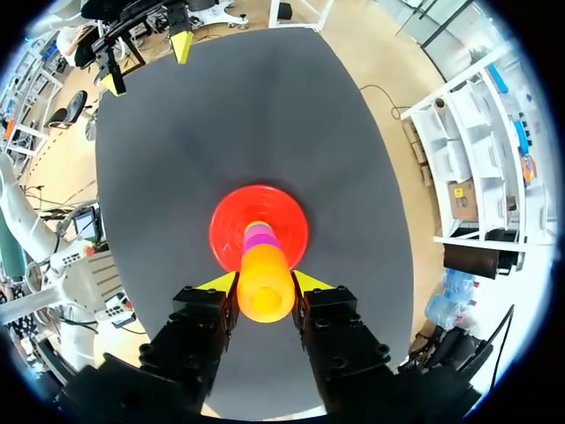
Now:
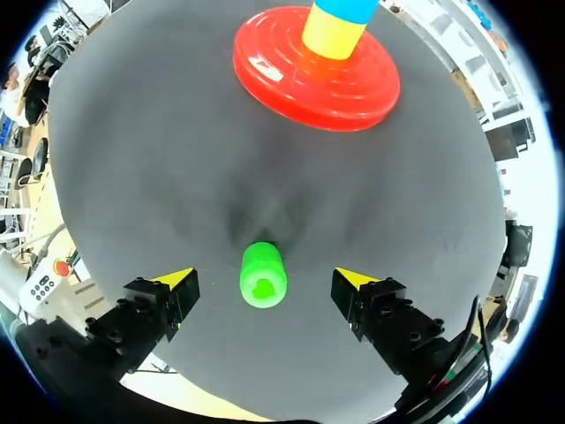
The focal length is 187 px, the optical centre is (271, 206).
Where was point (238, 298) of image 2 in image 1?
hidden
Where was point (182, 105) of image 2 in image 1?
[185, 238]
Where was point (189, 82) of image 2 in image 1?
[191, 226]
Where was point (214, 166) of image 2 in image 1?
[192, 273]
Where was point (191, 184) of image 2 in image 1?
[182, 274]
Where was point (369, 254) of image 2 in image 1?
[240, 325]
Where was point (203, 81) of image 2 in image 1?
[197, 230]
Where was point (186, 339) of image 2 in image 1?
[161, 320]
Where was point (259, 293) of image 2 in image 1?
moved
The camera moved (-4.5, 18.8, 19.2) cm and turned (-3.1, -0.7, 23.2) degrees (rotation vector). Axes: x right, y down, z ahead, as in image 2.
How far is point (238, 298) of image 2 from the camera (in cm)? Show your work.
Match in image 1: hidden, so can't triangulate
Depth by eye ≈ 13.3 cm
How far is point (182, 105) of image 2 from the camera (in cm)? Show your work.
Match in image 1: (185, 238)
Lens distortion: too large to triangulate
Depth by eye ≈ 13.2 cm
